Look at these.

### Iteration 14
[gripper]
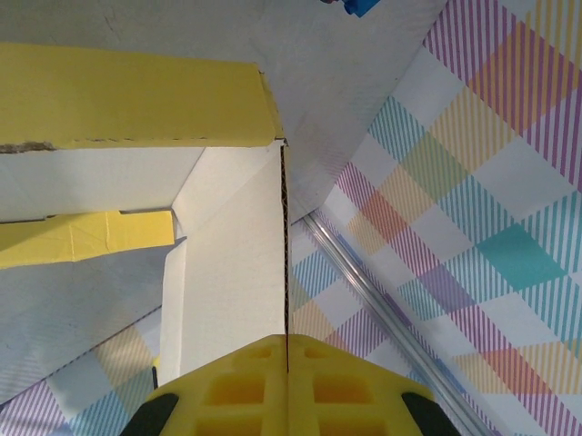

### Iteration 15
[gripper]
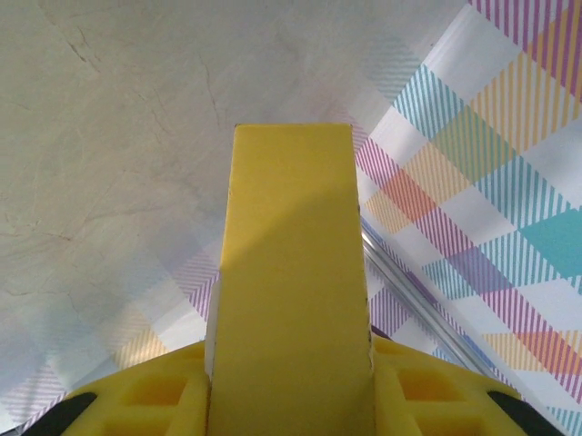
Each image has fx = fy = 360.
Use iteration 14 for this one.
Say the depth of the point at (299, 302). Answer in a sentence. Looking through the camera, the point at (299, 302) is about 831 mm away.
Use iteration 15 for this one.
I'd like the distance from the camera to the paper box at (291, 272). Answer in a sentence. In camera coordinates, the paper box at (291, 272) has a depth of 71 mm.
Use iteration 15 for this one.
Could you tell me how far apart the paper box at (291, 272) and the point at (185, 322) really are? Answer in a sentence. The Euclidean distance from the paper box at (291, 272) to the point at (185, 322) measures 705 mm.
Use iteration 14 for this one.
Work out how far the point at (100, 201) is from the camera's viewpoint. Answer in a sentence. The point at (100, 201) sits 246 mm from the camera.
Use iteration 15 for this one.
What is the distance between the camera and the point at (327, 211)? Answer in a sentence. The camera is separated from the point at (327, 211) by 77 mm.
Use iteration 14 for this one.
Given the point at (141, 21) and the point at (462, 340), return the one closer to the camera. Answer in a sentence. Weighing the point at (141, 21) against the point at (462, 340) for camera distance, the nearer is the point at (141, 21).
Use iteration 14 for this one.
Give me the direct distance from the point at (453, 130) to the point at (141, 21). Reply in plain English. Straight-line distance, the point at (453, 130) to the point at (141, 21): 421 mm.
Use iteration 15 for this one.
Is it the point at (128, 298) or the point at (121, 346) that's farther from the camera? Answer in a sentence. Looking at the point at (128, 298) and the point at (121, 346), the one further back is the point at (121, 346).
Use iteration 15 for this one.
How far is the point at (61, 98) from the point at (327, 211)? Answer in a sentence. Between the point at (61, 98) and the point at (327, 211), the distance is 109 mm.
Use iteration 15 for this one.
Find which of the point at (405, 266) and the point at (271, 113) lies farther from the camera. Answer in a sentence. Out of the point at (405, 266) and the point at (271, 113), the one further from the camera is the point at (405, 266).
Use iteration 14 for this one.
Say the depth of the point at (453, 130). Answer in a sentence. The photo places the point at (453, 130) at a depth of 483 mm.
